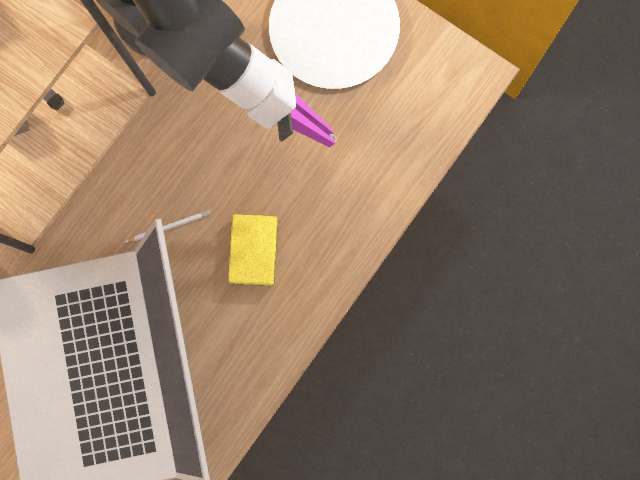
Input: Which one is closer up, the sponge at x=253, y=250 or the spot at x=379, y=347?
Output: the sponge at x=253, y=250
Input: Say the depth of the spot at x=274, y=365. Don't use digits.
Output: five feet
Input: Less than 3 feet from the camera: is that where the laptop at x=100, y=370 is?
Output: no
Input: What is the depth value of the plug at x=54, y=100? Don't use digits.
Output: five feet
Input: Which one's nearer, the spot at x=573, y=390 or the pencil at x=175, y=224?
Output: the pencil at x=175, y=224
